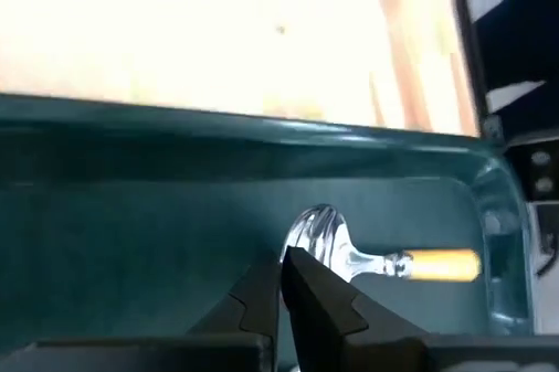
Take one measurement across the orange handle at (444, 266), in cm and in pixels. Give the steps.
Real size ≈ 1.8 cm
Edges: (444, 250), (444, 280)
Size in the image = 280 - 250 = 30 px
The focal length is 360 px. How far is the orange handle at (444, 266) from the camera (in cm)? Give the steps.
Distance from the camera = focal length * real size / size in the image = 360 * 1.8 / 30 = 21.6 cm
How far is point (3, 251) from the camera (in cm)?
10.7
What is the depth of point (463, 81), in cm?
24.3
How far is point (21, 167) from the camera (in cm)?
10.7
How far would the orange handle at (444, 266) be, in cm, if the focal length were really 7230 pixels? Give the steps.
Distance from the camera = focal length * real size / size in the image = 7230 * 1.8 / 30 = 433.8 cm
